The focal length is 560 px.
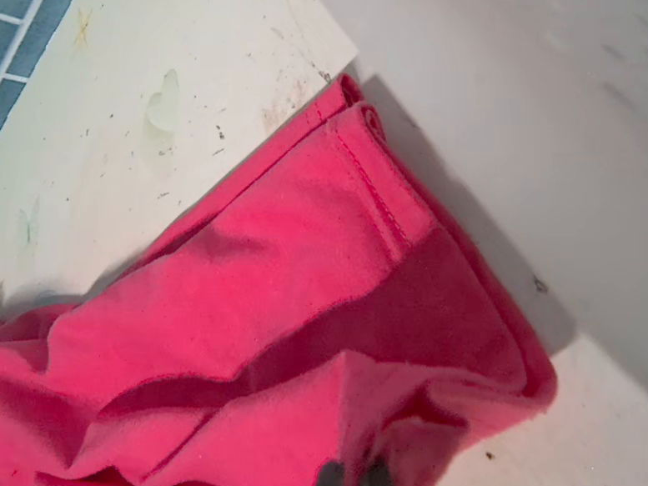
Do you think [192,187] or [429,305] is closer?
[429,305]

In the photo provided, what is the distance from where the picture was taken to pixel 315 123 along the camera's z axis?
0.220 meters

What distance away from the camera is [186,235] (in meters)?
0.280

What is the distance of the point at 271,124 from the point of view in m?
0.244

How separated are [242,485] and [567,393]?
4.73 inches

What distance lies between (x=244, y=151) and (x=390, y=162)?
93 mm

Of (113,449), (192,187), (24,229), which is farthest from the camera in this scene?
(24,229)

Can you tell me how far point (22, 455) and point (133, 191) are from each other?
0.453ft

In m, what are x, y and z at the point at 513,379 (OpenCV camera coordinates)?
(0.052, 0.034, 0.159)

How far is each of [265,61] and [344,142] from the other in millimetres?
75

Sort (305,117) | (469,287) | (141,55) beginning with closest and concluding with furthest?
(469,287) → (305,117) → (141,55)

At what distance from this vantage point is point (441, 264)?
174 millimetres

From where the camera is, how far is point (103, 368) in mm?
290

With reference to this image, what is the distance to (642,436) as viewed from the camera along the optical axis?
0.469 feet

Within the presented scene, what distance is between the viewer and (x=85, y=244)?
14.51 inches

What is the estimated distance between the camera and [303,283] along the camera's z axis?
214 mm

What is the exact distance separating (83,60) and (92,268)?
0.137 m

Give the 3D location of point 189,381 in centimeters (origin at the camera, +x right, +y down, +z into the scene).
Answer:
(-5.8, 5.5, 25.7)

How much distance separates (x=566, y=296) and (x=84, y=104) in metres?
0.339

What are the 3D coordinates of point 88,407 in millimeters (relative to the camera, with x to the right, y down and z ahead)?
(-118, 75, 302)

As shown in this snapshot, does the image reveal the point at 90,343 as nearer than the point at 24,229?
Yes

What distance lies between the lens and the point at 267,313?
0.226 m

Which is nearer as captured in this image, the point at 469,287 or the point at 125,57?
the point at 469,287
